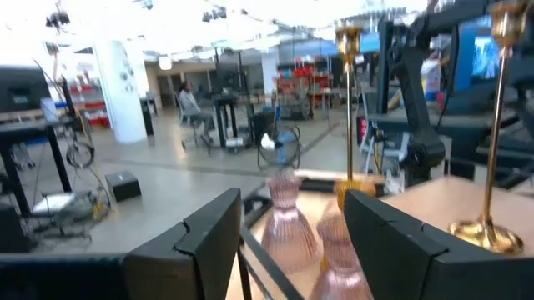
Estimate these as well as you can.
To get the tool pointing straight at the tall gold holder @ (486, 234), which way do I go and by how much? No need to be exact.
22 cm to the right, 12 cm down
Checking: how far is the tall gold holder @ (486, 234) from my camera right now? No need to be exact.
around 28 cm
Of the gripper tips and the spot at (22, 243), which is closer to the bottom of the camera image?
the spot at (22, 243)
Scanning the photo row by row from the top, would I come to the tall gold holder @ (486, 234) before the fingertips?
no
